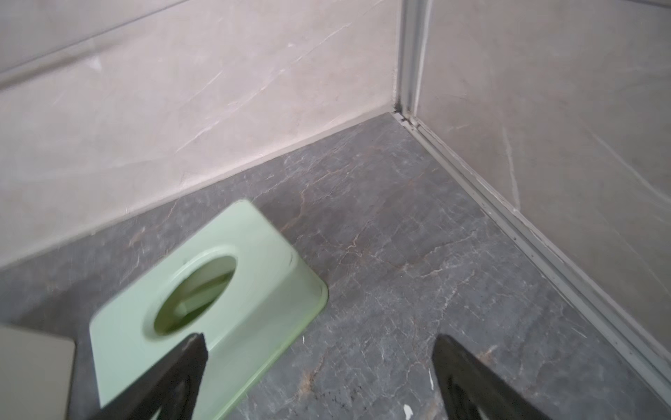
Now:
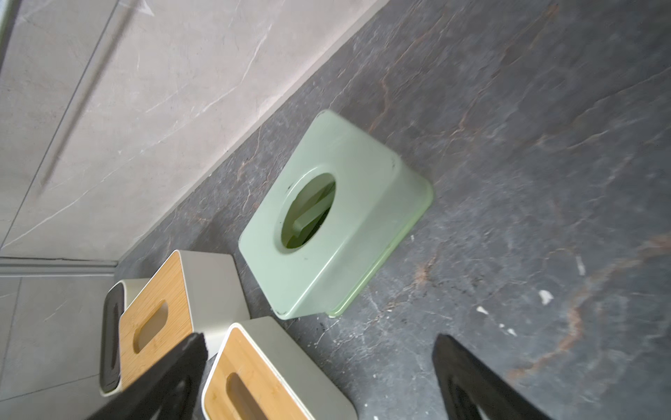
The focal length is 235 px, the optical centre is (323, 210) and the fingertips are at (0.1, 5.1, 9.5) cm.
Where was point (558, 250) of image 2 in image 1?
[416, 363]
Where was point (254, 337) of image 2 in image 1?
out of view
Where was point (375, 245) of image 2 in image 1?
[264, 344]
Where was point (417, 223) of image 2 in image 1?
[309, 324]
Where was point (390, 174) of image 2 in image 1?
[287, 267]
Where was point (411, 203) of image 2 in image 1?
[306, 302]
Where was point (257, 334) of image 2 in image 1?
out of view
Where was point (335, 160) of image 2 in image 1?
[242, 244]
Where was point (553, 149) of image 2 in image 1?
[412, 275]
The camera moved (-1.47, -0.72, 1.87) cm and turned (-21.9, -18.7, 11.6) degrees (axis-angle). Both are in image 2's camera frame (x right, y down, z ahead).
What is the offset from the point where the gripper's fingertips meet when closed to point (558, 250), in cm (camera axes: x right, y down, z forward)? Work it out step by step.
Same point in image 1: (416, 363)
Lens distortion: small
With the camera's turn undone = (416, 363) rotated by (21.9, 18.7, -11.6) degrees = (521, 245)
Disparity in x = 521 − 558 = -37 px
Pixels from centre = 521 − 323 = 198 px
Depth = (focal length × move right − pixels from centre × move ahead) ÷ disparity = (235 × (-1.47) − 198 × 1.87) ÷ (-37) = (-345.45 − 370.26) ÷ (-37) = -715.71 ÷ (-37) = 19.3 cm
Right of the camera ≈ 19.3 cm
Down from the camera ≈ 3.0 cm
From the fingertips = (right, down, depth) − fingertips = (19.3, 3.0, 19.3) − (0.1, 5.1, 9.5) = (19.2, -2.1, 9.8) cm
Between the fingers? no
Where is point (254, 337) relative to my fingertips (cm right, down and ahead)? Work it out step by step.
Same point in image 1: out of view, so can't triangulate
Estimated depth ≈ 28.5 cm
Right of the camera ≈ -8.4 cm
Down from the camera ≈ 14.3 cm
From the fingertips = (right, down, depth) − fingertips = (-8.4, 14.3, 28.5) − (0.1, 5.1, 9.5) = (-8.5, 9.2, 19.0) cm
Between the fingers? no
